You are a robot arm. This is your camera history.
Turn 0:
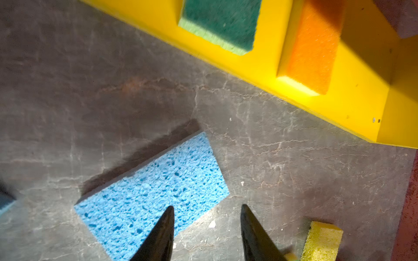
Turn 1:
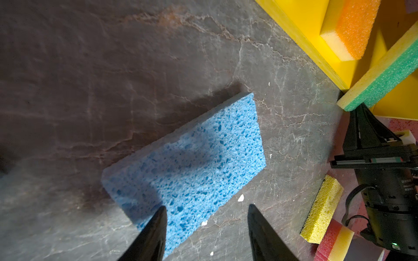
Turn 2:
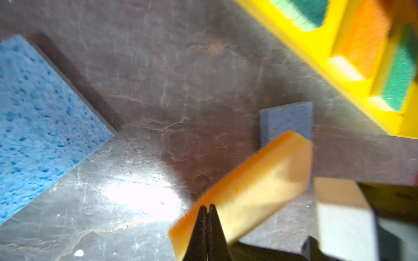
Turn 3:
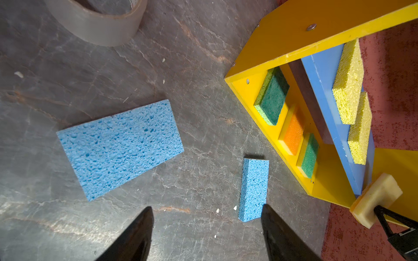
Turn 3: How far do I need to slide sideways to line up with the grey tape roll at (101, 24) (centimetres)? Centering the tool tip on the grey tape roll at (101, 24) calls for a sideways translation of 9.9 cm to the left.
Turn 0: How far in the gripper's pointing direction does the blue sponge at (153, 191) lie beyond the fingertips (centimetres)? Along where the gripper points, the separation between its tips and the blue sponge at (153, 191) is 3.5 cm.
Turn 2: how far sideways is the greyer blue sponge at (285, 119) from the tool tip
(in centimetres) The lateral offset of the greyer blue sponge at (285, 119) from the gripper fingertips is 9.5 cm to the right.
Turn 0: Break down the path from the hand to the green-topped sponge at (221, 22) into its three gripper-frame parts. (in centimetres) To touch the green-topped sponge at (221, 22), the robot must shift its gripper 1.4 cm to the right, 10.8 cm up and 9.2 cm forward.
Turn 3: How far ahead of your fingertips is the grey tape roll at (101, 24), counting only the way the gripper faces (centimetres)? Along where the gripper points, the separation between its tips and the grey tape roll at (101, 24) is 10.8 cm.
